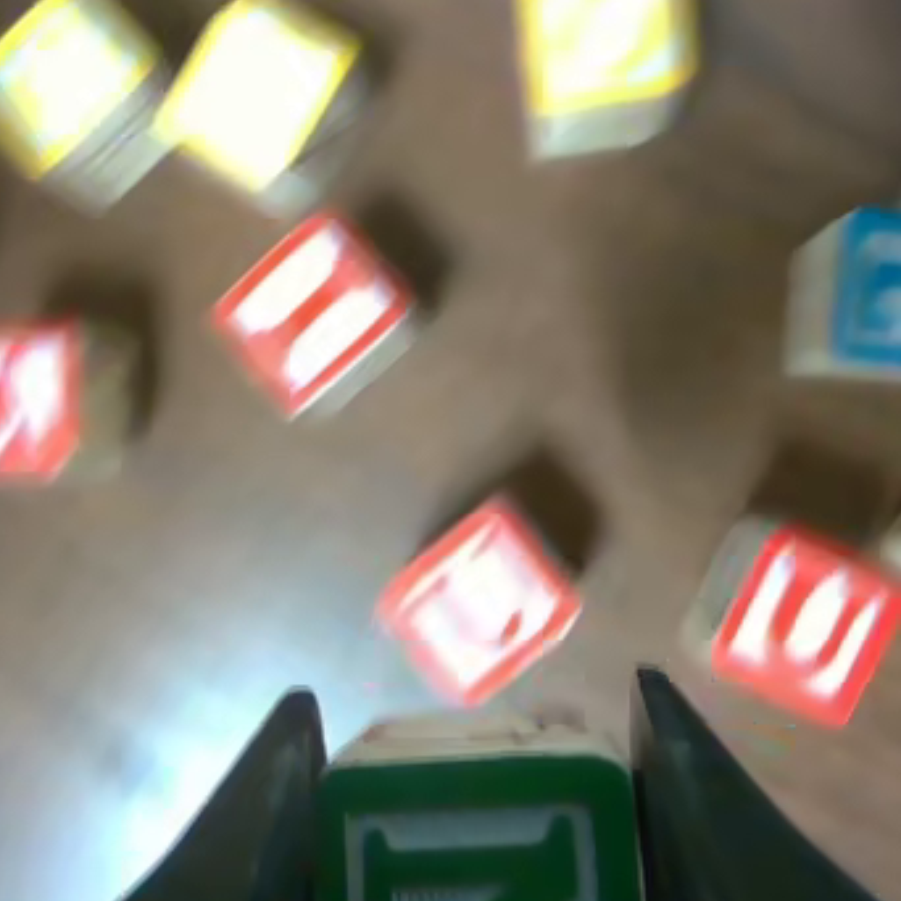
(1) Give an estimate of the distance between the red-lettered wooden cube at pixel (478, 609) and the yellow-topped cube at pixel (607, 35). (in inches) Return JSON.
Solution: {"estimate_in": 4.7}
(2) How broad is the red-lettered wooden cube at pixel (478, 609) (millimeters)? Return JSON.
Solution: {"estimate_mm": 35}
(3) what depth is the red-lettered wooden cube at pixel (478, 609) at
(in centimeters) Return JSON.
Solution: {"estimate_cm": 17.5}
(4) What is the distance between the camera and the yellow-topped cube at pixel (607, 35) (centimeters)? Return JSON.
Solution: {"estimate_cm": 17.4}
